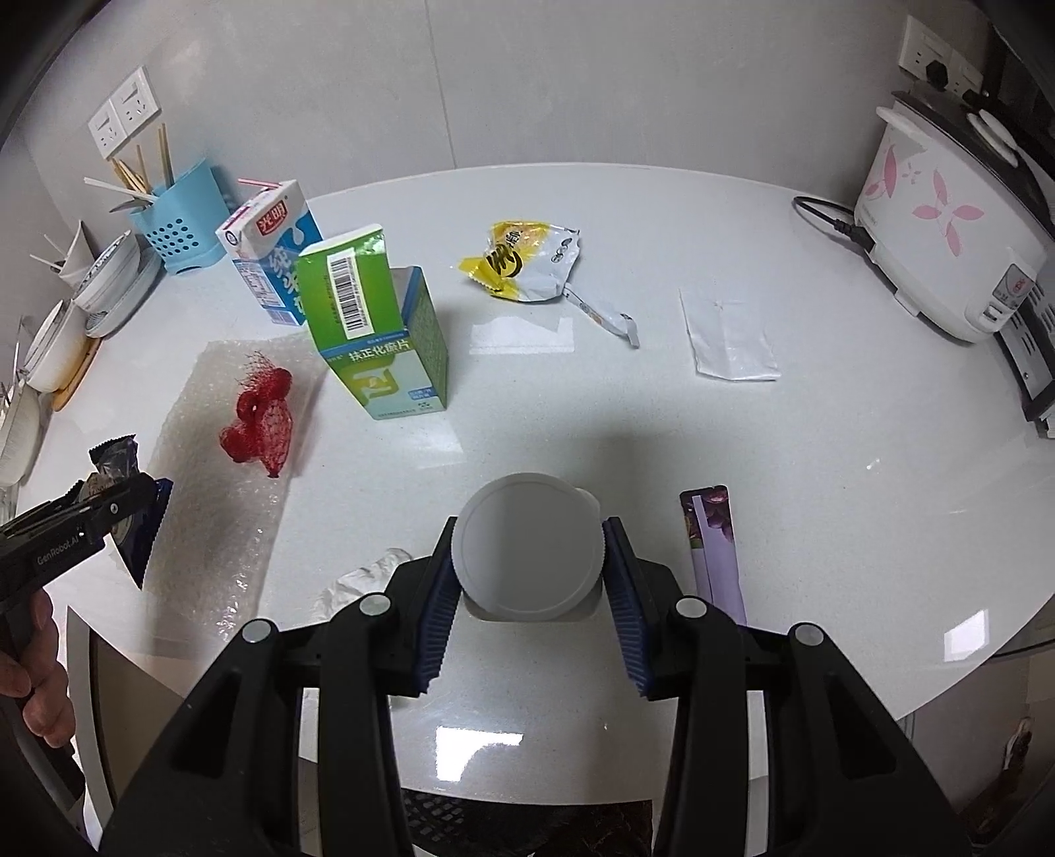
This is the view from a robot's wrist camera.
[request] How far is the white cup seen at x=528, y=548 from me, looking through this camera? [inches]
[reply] Along the camera's viewing axis, the white cup seen at x=528, y=548 is 3.5 in out.
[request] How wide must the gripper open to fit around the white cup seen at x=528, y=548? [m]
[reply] A gripper closing on the white cup seen at x=528, y=548 needs an opening of about 0.035 m.
